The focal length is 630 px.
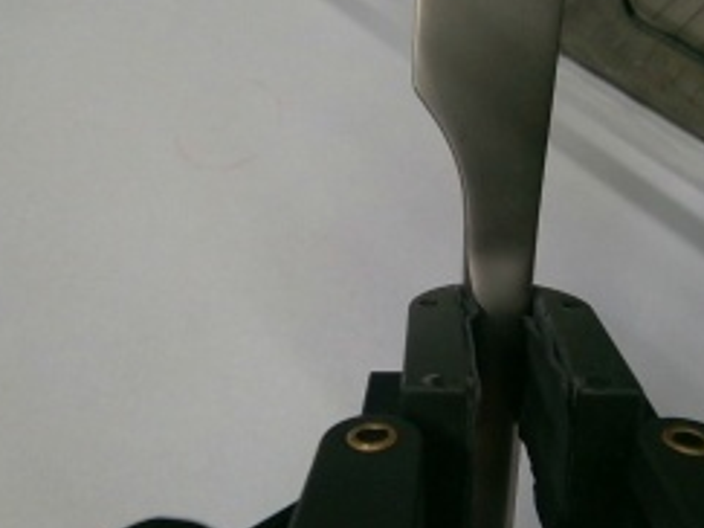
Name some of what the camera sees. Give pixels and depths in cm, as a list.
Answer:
- knife (488, 132): 8.3 cm

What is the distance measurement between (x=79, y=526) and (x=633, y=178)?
0.625ft

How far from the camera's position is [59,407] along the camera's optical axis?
0.664 feet

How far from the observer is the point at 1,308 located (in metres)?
0.22

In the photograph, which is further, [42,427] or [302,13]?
[302,13]

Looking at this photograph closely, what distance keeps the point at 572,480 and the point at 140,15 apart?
25.8cm

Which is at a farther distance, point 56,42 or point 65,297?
point 56,42

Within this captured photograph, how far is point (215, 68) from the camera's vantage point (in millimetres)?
246

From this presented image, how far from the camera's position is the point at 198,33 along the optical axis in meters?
0.26

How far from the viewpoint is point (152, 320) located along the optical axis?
207 mm

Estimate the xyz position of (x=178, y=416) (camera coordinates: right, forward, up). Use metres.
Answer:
(-0.050, 0.191, -0.045)

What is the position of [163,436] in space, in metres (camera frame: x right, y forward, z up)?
(-0.054, 0.189, -0.050)

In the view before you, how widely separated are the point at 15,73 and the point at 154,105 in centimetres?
6.8

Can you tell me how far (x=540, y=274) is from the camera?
179mm

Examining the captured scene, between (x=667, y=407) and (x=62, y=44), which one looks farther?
(x=62, y=44)

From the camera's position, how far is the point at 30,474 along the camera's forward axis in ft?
0.64

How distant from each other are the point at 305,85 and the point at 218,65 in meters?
0.04

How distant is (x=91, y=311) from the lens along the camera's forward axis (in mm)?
214
